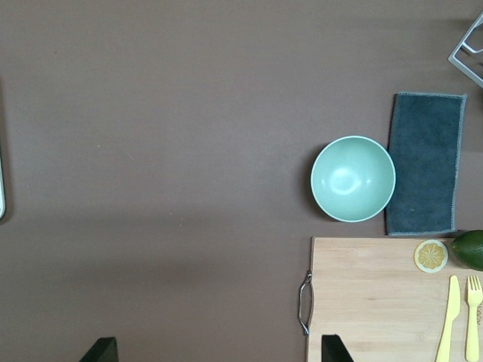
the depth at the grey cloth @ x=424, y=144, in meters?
Roughly 0.579 meters.
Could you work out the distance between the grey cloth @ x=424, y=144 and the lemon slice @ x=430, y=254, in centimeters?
Roughly 18.7 centimeters.
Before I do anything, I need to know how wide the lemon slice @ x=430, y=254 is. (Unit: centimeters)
Roughly 5.9 centimeters.
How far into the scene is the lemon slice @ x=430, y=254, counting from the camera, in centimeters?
Roughly 58.8 centimeters.
